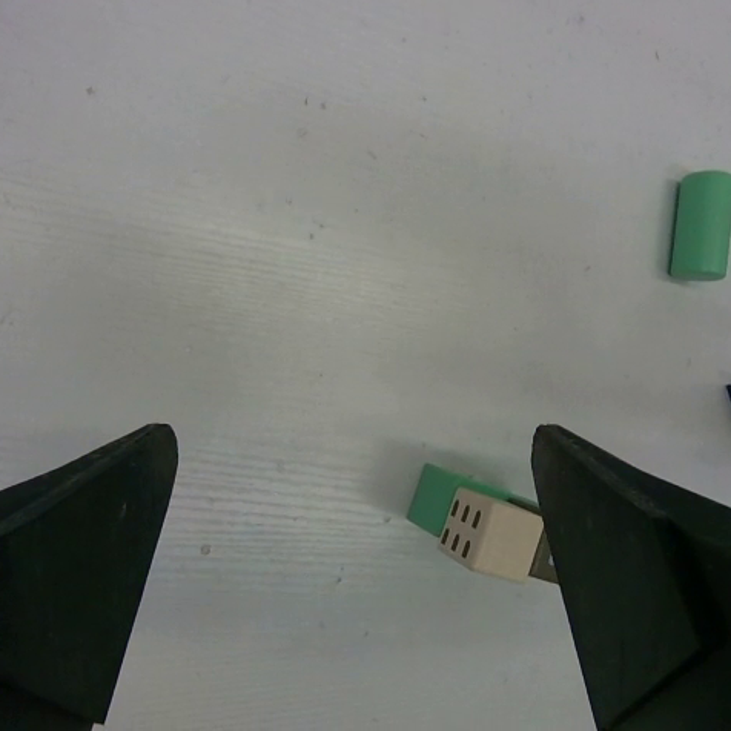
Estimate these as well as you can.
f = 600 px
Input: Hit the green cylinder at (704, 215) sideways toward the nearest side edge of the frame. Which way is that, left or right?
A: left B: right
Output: B
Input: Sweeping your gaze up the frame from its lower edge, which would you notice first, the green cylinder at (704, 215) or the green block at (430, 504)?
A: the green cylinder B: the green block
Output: B
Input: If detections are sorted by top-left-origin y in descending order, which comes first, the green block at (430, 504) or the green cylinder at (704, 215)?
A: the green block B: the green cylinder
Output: A
